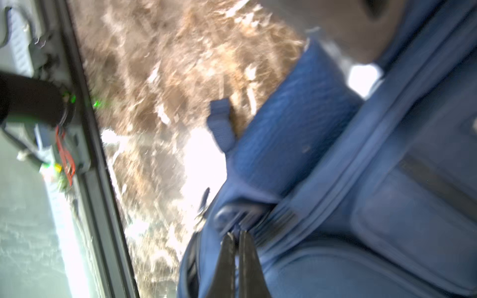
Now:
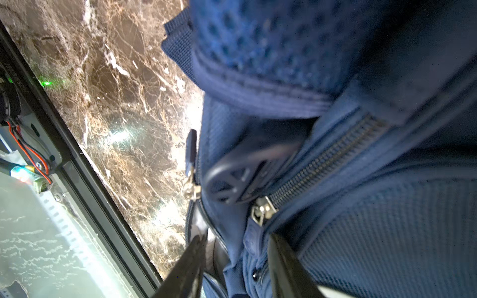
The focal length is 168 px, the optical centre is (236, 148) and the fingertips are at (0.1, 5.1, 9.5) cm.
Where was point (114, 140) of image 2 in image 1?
[139, 166]
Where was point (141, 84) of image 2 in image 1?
[175, 133]
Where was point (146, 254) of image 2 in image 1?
[132, 269]
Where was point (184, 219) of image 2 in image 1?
[179, 245]
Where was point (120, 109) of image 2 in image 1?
[152, 145]
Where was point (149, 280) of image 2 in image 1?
[127, 296]
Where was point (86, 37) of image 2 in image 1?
[145, 90]
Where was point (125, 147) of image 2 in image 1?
[146, 173]
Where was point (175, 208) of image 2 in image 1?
[173, 233]
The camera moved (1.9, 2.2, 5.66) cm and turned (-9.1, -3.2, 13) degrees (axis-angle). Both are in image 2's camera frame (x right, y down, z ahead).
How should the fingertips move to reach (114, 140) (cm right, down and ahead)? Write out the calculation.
In image 1: (139, 166)
Lens distortion: small
Without the rotation = (139, 166) rotated by (9.1, 3.2, -13) degrees = (156, 159)
Parallax in x = 156 - 114 = 42 px
Pixels from centre = 156 - 236 = -80 px
Depth = (focal length * move right - pixels from centre * move ahead) / parallax = (168 * 1.9 - (-80) * 5.66) / 42 = (319.2 - (-452.8)) / 42 = 772 / 42 = 18.4 cm
Right of the camera ~ -13.5 cm
Down from the camera ~ -0.8 cm
From the fingertips = (right, down, depth) - fingertips = (-13.5, -0.8, 18.4) - (0.1, 5.1, 9.5) = (-13.6, -5.9, 8.9) cm
Between the fingers? no
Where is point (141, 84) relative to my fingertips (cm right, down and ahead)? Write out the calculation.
In image 1: (175, 133)
Lens distortion: small
Without the rotation = (175, 133) rotated by (9.1, 3.2, -13) degrees = (179, 120)
Parallax in x = 179 - 141 = 38 px
Pixels from centre = 179 - 236 = -57 px
Depth = (focal length * move right - pixels from centre * move ahead) / parallax = (168 * 1.9 - (-57) * 5.66) / 38 = (319.2 - (-322.62)) / 38 = 641.82 / 38 = 16.9 cm
Right of the camera ~ -9.6 cm
Down from the camera ~ -6.0 cm
From the fingertips = (right, down, depth) - fingertips = (-9.6, -6.0, 16.9) - (0.1, 5.1, 9.5) = (-9.7, -11.1, 7.4) cm
Between the fingers? no
